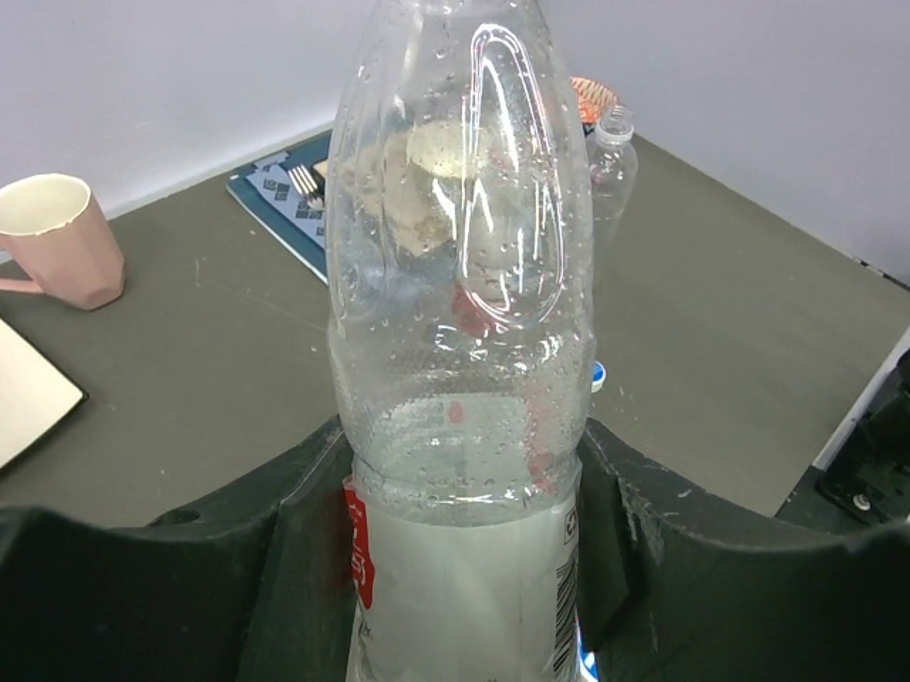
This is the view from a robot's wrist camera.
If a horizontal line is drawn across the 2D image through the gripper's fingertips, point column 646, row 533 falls below it.
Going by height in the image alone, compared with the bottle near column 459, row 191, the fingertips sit lower.
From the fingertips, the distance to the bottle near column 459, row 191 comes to 73 mm.
